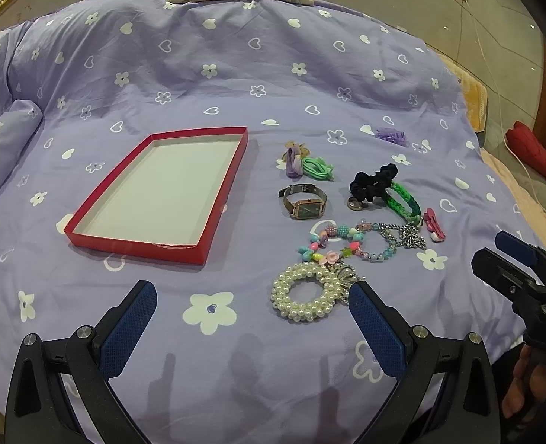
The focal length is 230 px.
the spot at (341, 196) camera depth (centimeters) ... 31
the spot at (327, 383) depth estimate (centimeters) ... 14
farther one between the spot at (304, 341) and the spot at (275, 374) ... spot at (304, 341)
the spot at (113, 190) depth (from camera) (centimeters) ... 30
